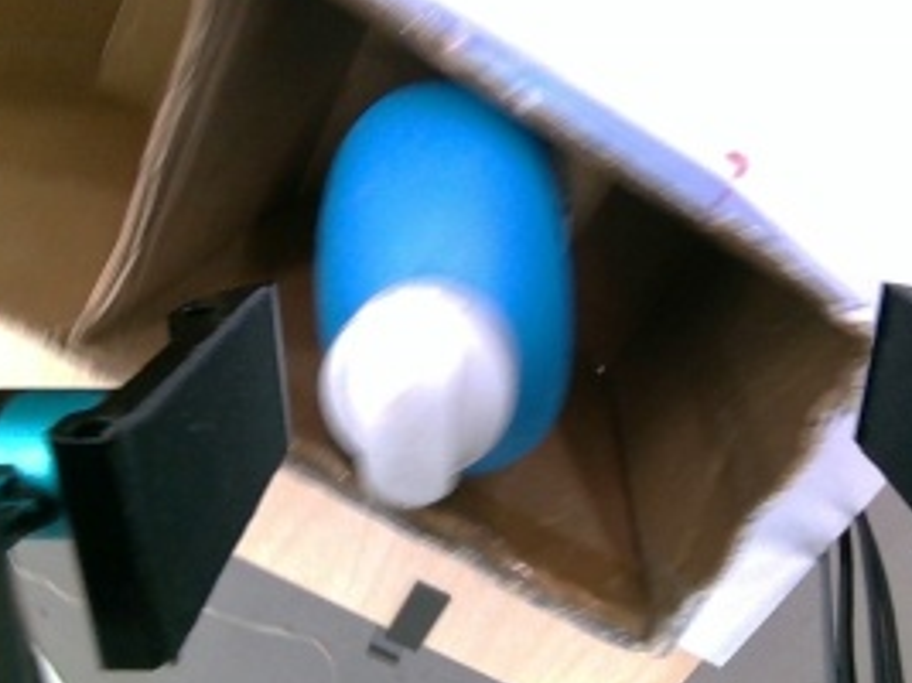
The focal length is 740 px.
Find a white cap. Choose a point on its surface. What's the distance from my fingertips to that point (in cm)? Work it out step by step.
Where the fingertips would meet: at (572, 356), depth: about 11.4 cm
White cap: at (408, 394), depth: about 11.7 cm
Ahead = object depth - fingertip depth = 11.7 - 11.4 = 0.3 cm
Right of the fingertips: about -2.6 cm
Down from the fingertips: about 0.6 cm
Straight-line distance = sqrt(ahead^2 + right^2 + down^2) = sqrt(0.3^2 + (-2.6)^2 + 0.6^2) = 2.7 cm
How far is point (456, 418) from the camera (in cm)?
12.0
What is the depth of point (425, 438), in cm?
11.9
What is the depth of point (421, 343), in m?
0.118
